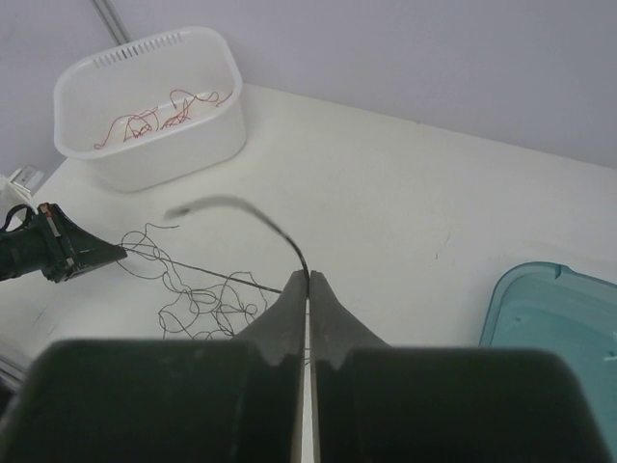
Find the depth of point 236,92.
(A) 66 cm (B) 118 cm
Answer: A
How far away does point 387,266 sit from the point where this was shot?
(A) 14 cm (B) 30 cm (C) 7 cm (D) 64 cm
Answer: D
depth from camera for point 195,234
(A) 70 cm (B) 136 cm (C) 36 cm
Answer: A
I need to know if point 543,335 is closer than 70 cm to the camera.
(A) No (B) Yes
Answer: B
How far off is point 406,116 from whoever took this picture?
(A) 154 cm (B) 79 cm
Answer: B
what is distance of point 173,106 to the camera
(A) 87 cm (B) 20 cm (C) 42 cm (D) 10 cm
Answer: A
